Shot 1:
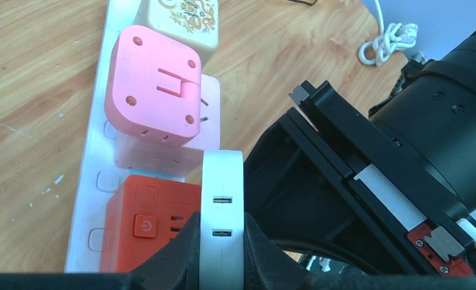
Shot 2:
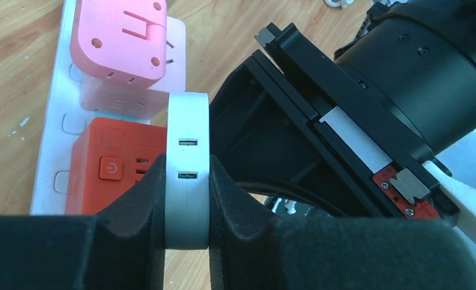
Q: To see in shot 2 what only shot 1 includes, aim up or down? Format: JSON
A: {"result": "up"}
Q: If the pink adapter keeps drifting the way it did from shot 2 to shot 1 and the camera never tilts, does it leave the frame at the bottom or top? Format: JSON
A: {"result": "bottom"}
